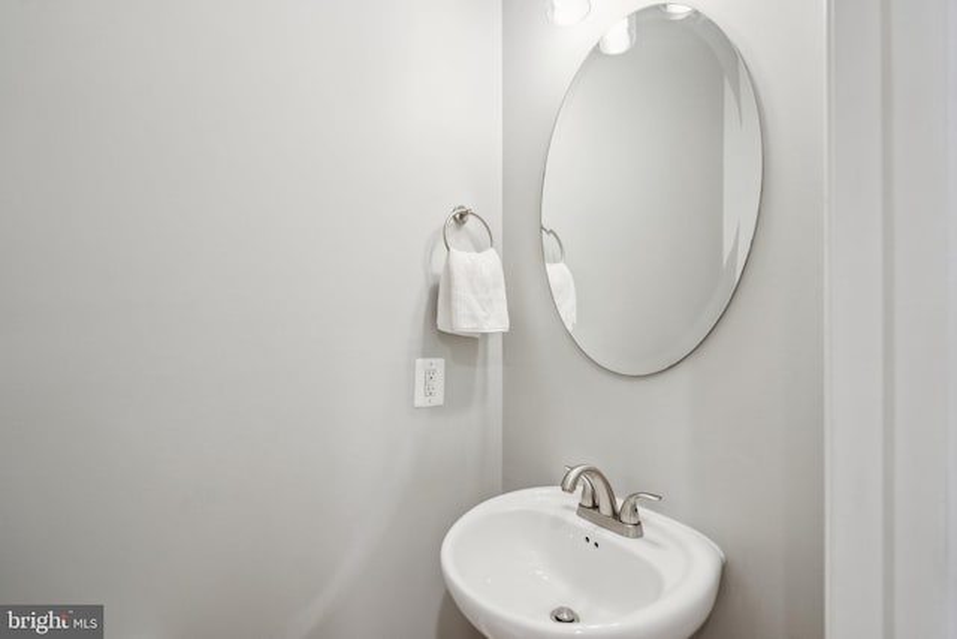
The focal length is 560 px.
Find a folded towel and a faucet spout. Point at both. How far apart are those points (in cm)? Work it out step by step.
Folded towel: pixel (473, 294), depth ≈ 129.0 cm
Faucet spout: pixel (595, 487), depth ≈ 108.5 cm
Offset in the image plane ≈ 45.4 cm
Depth offset = 129.0 - 108.5 = 20.5 cm
Straight-line distance = √(offset in the image plane² + depth offset²) = √(45.4² + 20.5²) = 49.8 cm
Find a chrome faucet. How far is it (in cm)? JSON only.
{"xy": [606, 502], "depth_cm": 108.0}
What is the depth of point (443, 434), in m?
1.354
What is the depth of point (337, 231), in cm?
121.7
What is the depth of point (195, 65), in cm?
107.3
